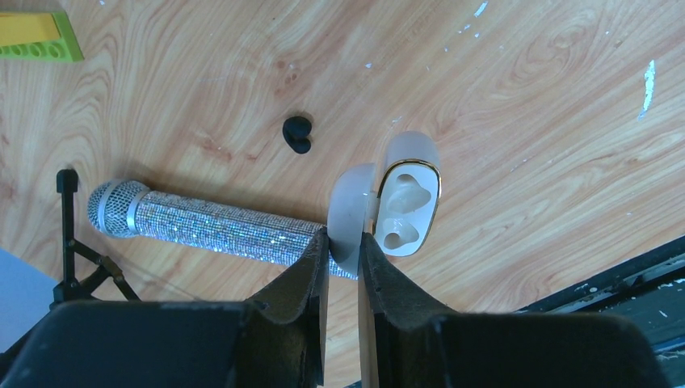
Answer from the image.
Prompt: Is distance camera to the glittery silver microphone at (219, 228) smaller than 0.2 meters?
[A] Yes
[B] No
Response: [B]

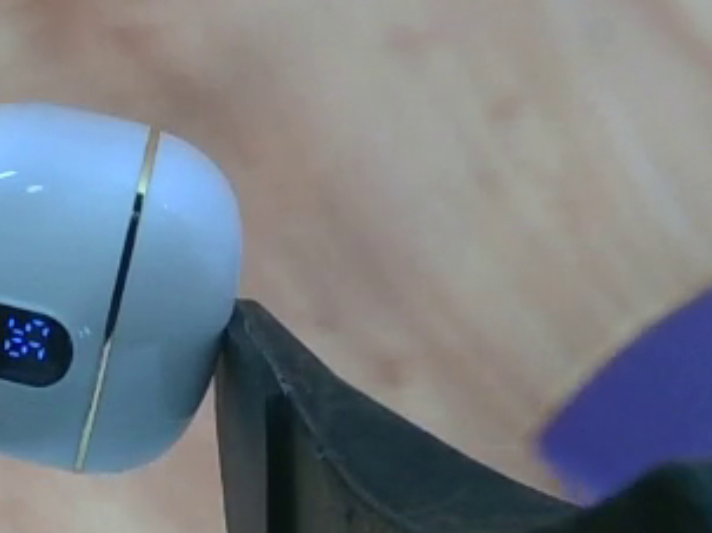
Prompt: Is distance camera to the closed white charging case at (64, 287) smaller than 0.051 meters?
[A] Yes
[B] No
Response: [B]

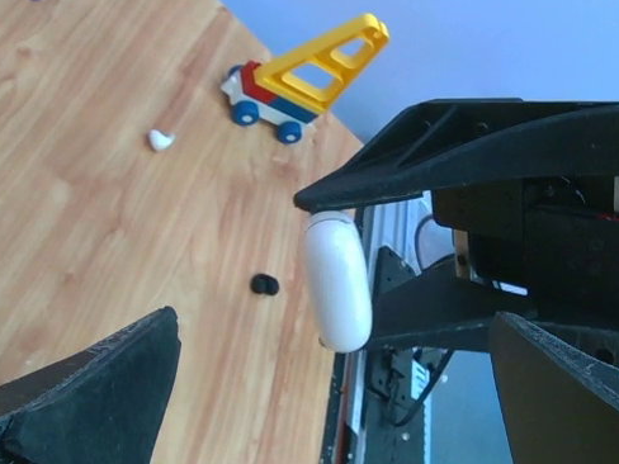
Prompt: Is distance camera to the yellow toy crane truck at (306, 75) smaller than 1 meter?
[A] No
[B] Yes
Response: [B]

